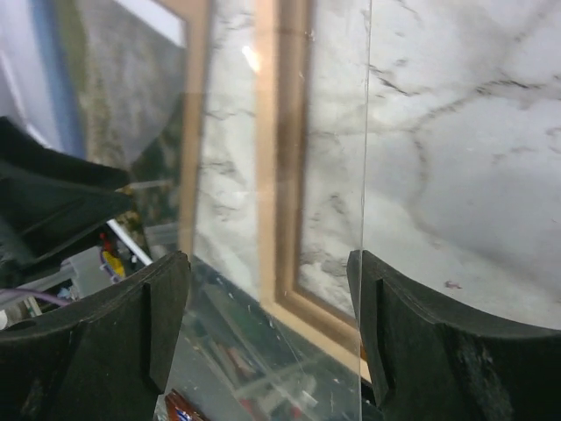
1. Guess how far point (166, 396) is from the lens.
23.5 inches
2. Guess how far point (512, 222) is from the lens.
5.3 inches
3. Guess how far point (433, 84) is from the lens.
5.3 inches
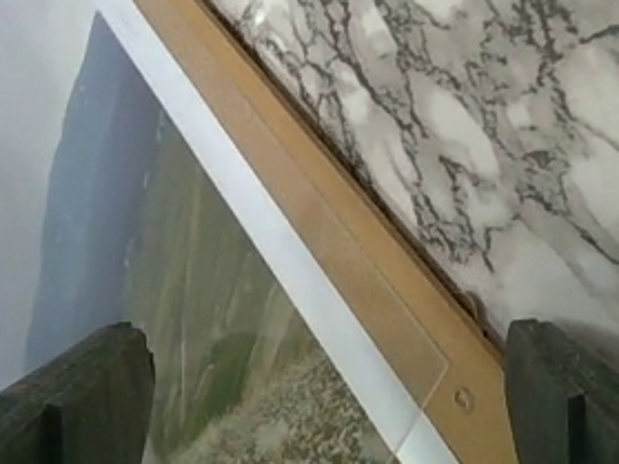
4. Guess how far point (460, 260) is from the lens.
6.4 inches
5. Guess how far point (89, 431) is from the lens.
4.5 inches
6. Guess how far point (560, 360) is from the lens.
4.6 inches
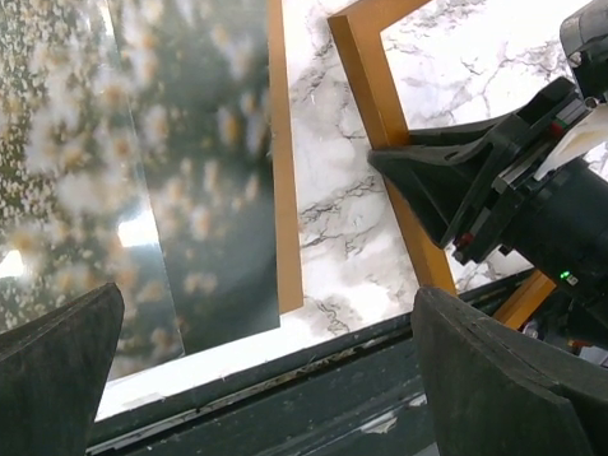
7. Guess how far point (570, 257) is from the lens.
10.0 inches
8. Guess how far point (98, 325) is from the lens.
5.0 inches
9. Guess how far point (228, 294) is from the lens.
12.0 inches
